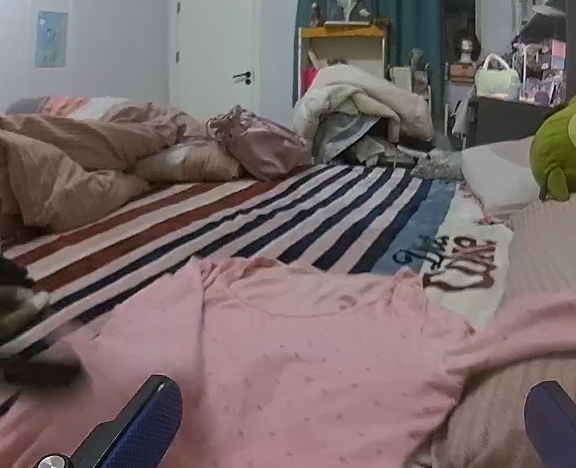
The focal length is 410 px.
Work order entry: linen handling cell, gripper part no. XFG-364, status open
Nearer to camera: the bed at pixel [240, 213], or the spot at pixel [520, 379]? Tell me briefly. Looks like the spot at pixel [520, 379].
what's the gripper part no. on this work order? XFG-364
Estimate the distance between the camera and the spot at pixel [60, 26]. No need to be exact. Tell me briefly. Estimated at 244 cm.
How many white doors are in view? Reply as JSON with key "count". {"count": 1}
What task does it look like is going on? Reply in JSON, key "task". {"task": "handling or folding a pink cloth or garment on a bed"}
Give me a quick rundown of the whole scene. A cluttered bedroom with a bed covered by a striped blanket, and a pink cloth or garment spread out in front. Rumpled brownish bedding is piled on the left, with a pale bundle further back and a bright green plush-looking thing at the right edge. A white door and a wooden-topped shelf stand behind.
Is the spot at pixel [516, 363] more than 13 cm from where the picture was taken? Yes
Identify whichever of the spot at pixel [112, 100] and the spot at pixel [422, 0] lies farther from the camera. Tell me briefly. The more distant is the spot at pixel [422, 0].
